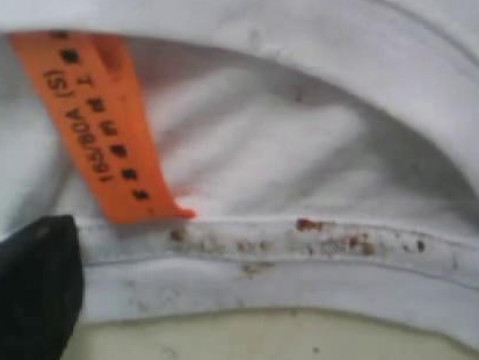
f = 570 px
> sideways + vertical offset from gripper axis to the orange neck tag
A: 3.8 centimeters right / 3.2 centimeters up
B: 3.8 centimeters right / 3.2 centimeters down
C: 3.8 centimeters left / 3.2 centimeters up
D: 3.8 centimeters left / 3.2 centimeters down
C
